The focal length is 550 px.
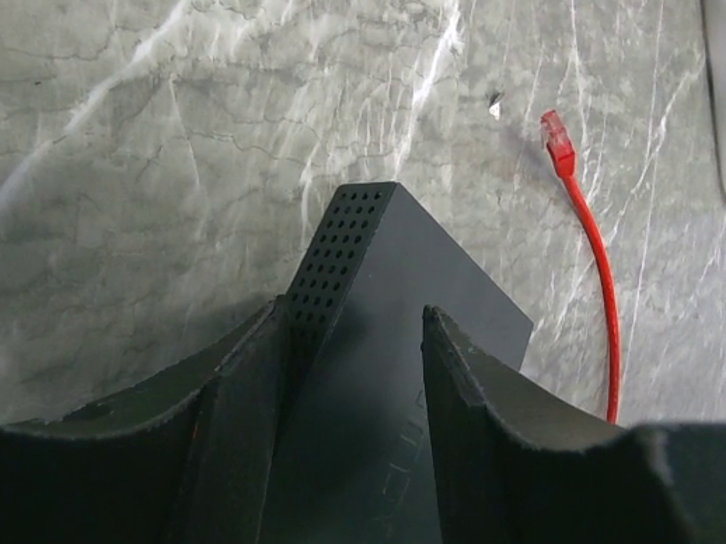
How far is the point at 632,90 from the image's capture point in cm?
34.9

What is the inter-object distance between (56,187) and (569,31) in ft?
0.864

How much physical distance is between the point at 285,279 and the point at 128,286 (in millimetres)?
46

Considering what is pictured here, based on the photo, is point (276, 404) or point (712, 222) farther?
point (712, 222)

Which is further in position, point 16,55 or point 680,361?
point 680,361

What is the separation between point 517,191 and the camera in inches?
9.96

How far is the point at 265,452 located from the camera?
0.121m

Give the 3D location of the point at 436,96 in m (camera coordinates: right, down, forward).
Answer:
(0.028, -0.067, 0.207)

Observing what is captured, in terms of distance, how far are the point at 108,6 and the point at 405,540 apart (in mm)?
171

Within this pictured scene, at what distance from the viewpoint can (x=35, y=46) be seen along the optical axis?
11.3 cm

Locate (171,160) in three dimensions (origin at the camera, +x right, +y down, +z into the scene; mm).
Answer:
(-47, -28, 136)

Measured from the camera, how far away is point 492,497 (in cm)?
6.3

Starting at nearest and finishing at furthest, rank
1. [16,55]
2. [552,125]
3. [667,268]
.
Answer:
1. [16,55]
2. [552,125]
3. [667,268]

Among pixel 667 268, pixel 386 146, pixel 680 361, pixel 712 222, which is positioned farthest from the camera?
pixel 712 222

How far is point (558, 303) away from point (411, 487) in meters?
0.154

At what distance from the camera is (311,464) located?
148 millimetres

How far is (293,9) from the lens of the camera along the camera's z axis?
0.158 metres

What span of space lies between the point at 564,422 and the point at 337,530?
10.4cm

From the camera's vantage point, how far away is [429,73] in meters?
0.203

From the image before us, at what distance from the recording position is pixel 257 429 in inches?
4.43

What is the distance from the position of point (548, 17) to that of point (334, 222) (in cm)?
17.8

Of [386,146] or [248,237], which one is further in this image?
[386,146]

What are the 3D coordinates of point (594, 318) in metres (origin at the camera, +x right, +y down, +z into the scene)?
(0.139, 0.028, 0.325)
